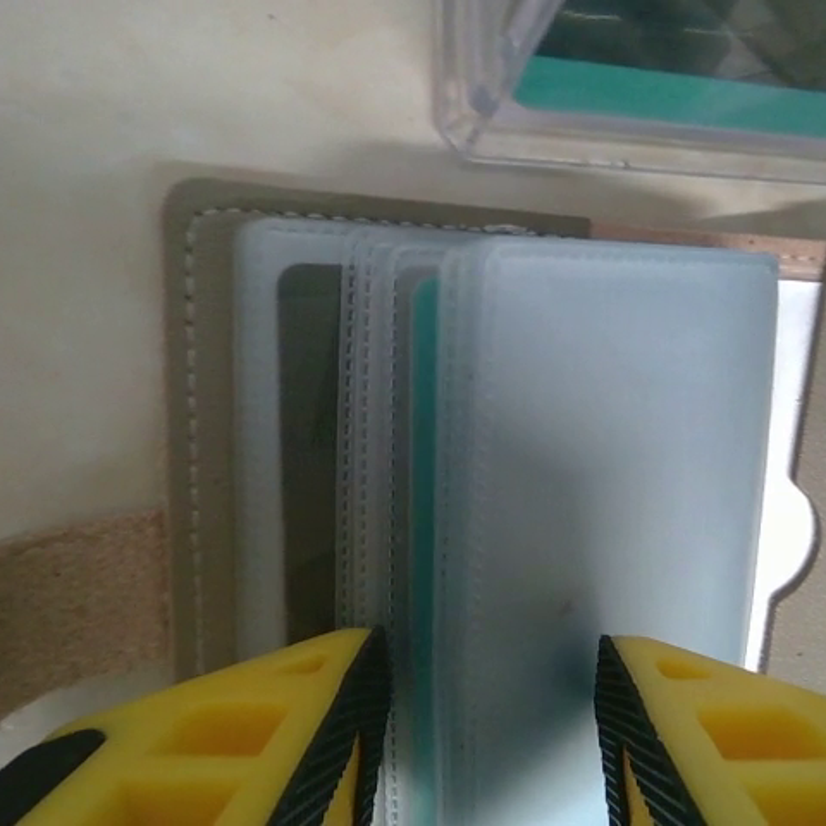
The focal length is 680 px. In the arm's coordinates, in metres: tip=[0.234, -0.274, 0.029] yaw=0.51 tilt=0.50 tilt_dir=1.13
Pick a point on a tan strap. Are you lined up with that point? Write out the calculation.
Tan strap: at (54, 610)
Spot straight below the gripper: (493, 665)
Error right in the image ≈ -0.054 m
Error up in the image ≈ 0.011 m
Image right, in the arm's axes = (cos(yaw), sin(yaw)) = (cos(0.51), sin(0.51)) = (0.873, 0.488)
Image up, in the arm's axes = (-sin(yaw), cos(yaw)) = (-0.488, 0.873)
Move = error right × image right + error up × image up = -0.054 × (0.873, 0.488) + 0.011 × (-0.488, 0.873) = (-0.053, -0.017) m
Target = tip + move = (0.234, -0.274) + (-0.053, -0.017) = (0.181, -0.291) m
Length of the move = √((-0.053)² + (-0.017)²) = 0.056 m
Lined up (within 0.02 m)? 0.056 ≥ 0.02, so no
